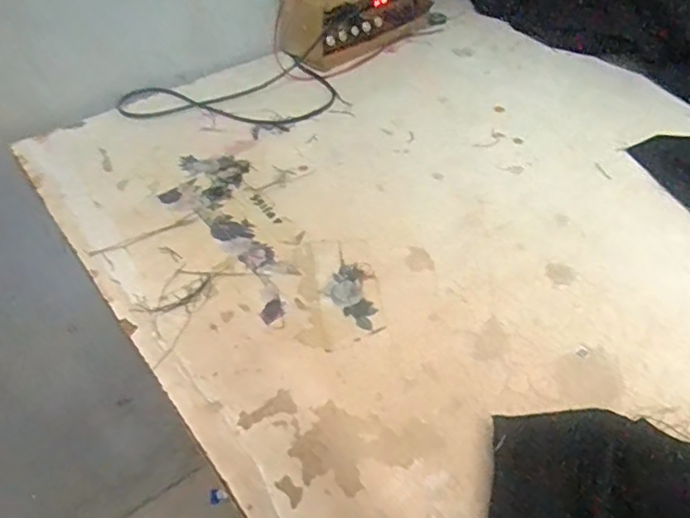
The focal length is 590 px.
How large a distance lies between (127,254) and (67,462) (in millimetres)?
583

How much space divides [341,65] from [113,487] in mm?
803

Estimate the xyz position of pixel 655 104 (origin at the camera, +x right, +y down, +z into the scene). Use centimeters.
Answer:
(31.8, -15.8, 59.9)

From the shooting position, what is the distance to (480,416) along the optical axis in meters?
0.372

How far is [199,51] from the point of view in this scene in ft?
2.293

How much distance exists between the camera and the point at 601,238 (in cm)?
47.2

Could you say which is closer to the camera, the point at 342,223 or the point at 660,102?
the point at 342,223

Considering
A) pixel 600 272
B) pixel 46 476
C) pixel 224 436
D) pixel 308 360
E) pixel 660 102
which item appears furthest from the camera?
pixel 46 476

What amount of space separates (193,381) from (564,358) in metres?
0.247

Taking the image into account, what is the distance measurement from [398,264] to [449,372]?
99mm

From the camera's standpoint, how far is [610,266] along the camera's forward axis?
451mm

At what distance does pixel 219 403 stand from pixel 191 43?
0.472m

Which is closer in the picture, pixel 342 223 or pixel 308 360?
pixel 308 360

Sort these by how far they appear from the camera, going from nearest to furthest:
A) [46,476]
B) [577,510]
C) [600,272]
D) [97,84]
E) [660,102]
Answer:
[577,510]
[600,272]
[660,102]
[97,84]
[46,476]

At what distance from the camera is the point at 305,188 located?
0.523 metres

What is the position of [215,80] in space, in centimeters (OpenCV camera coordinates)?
(-14.7, -20.3, 66.0)

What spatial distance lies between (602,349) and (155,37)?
546 millimetres

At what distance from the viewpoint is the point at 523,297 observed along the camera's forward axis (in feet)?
1.427

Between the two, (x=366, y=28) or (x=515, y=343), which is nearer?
(x=515, y=343)

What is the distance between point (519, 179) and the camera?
530mm

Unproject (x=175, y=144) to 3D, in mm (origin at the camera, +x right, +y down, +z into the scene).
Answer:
(-168, -113, 575)

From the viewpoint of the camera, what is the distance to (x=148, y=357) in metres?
0.405

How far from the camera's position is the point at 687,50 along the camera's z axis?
2.067 ft
